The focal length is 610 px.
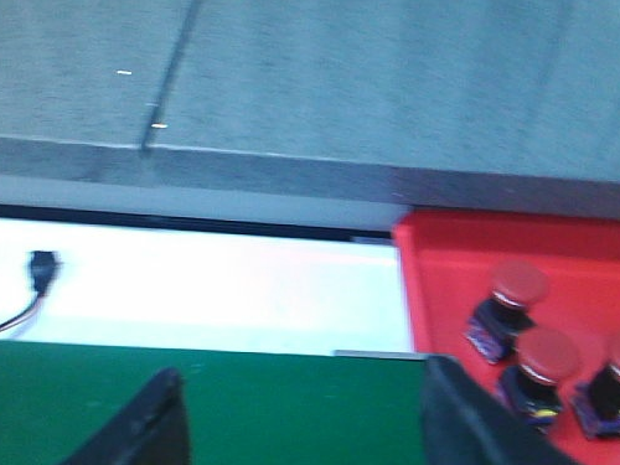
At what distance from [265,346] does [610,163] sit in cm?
31.0

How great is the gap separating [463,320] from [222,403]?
0.226 m

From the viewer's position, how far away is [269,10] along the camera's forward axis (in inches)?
26.06

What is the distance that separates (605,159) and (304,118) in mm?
246

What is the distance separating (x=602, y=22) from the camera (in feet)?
2.308

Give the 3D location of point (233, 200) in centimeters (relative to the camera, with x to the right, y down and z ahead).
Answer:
(-6.5, -2.8, 52.1)

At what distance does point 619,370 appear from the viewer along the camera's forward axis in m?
0.375

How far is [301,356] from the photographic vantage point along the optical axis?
1.213 feet

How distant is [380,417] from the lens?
0.345 m

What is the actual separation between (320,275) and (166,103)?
0.638 feet

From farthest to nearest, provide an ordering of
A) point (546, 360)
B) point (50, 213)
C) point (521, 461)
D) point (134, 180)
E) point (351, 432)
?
point (50, 213) > point (134, 180) > point (546, 360) > point (351, 432) > point (521, 461)

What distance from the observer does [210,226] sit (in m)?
0.543

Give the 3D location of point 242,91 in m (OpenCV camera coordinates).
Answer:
(-0.059, -0.124, 0.538)

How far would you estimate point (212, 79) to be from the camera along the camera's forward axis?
1.800ft

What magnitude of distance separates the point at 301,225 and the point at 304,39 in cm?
20.4

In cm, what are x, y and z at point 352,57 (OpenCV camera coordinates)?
(4.2, -17.0, 60.1)

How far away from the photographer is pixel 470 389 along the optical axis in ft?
0.319

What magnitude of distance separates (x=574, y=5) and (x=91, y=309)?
63.7 centimetres

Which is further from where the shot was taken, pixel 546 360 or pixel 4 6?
pixel 4 6

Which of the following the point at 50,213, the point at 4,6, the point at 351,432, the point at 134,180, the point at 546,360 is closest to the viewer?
the point at 351,432

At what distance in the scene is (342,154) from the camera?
1.579 feet

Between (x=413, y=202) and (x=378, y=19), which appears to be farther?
(x=378, y=19)

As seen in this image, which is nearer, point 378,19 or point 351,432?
point 351,432
